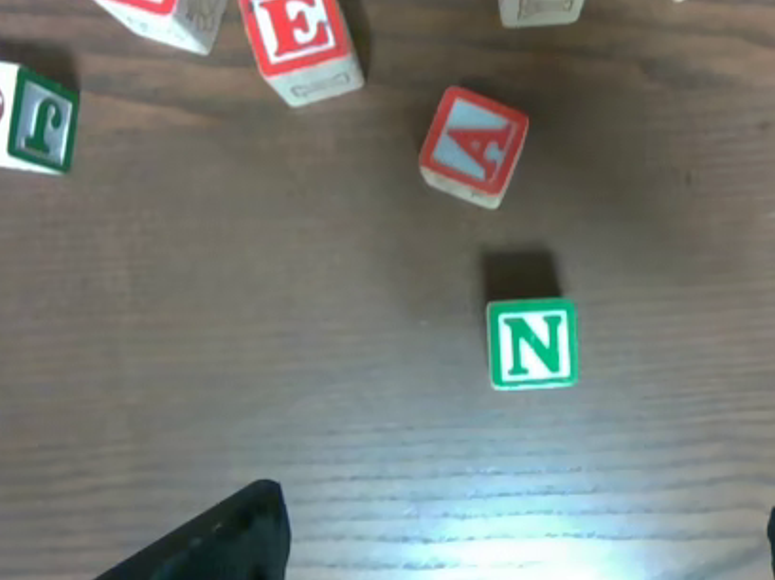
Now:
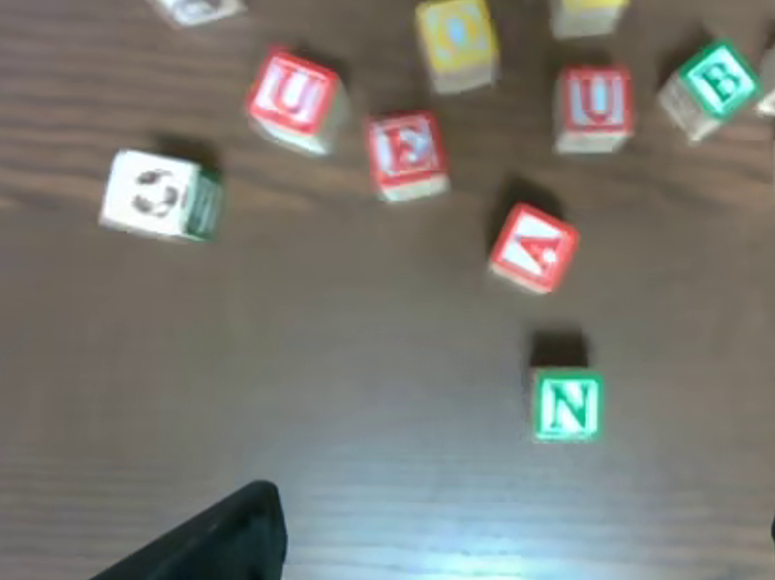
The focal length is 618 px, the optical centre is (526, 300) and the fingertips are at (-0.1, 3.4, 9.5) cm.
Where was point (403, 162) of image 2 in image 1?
[293, 43]
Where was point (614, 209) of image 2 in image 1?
[582, 95]
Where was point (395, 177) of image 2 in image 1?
[284, 62]
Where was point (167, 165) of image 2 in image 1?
out of view
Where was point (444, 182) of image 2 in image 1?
[355, 72]
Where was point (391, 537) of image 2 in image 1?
[330, 526]
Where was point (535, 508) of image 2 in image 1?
[506, 478]
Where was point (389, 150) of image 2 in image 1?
[274, 28]
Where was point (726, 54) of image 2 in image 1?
out of view
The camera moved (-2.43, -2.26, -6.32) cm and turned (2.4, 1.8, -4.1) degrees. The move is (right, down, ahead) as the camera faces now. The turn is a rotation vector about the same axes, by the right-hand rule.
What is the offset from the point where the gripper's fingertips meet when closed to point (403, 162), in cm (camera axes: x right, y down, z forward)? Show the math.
Same point in image 1: (293, 43)
Lens distortion: small
Corrected for the turn = (293, 43) rotated by (-2.4, -1.8, 4.1) degrees = (293, 54)
Parallax in x = 293 - 403 = -110 px
Pixels from centre = 293 - 526 = -233 px
Depth = (focal length * move right - pixels from centre * move ahead) / parallax = (618 * (-2.43) - (-233) * (-6.32)) / (-110) = (-1501.74 - 1472.56) / (-110) = -2974.3 / (-110) = 27.0 cm
Right of the camera = (x - centre x) * depth / focal length = (403 - 526) * 27.0 / 618 = -5.4 cm
Down from the camera = (y - centre y) * depth / focal length = (162 - 300) * 27.0 / 618 = -6.0 cm
From the fingertips = (right, down, depth) - fingertips = (-5.4, -6.0, 27.0) - (-0.1, 3.4, 9.5) = (-5.3, -9.4, 17.5) cm
Would closing now pinch that exact spot? no
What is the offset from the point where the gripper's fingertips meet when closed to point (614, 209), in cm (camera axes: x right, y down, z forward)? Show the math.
Same point in image 1: (582, 95)
Lens distortion: small
Corrected for the turn = (582, 95) rotated by (-2.4, -1.8, 4.1) degrees = (575, 128)
Parallax in y = 128 - 209 = -81 px
Pixels from centre = 128 - 300 = -172 px
Depth = (focal length * move down - pixels from centre * move ahead) / parallax = (618 * (-2.26) - (-172) * (-6.32)) / (-81) = (-1396.68 - 1087.04) / (-81) = -2483.72 / (-81) = 30.7 cm
Right of the camera = (x - centre x) * depth / focal length = (614 - 526) * 30.7 / 618 = 4.4 cm
Down from the camera = (y - centre y) * depth / focal length = (209 - 300) * 30.7 / 618 = -4.5 cm
From the fingertips = (right, down, depth) - fingertips = (4.4, -4.5, 30.7) - (-0.1, 3.4, 9.5) = (4.5, -7.9, 21.2) cm
Would closing now pinch that exact spot? no
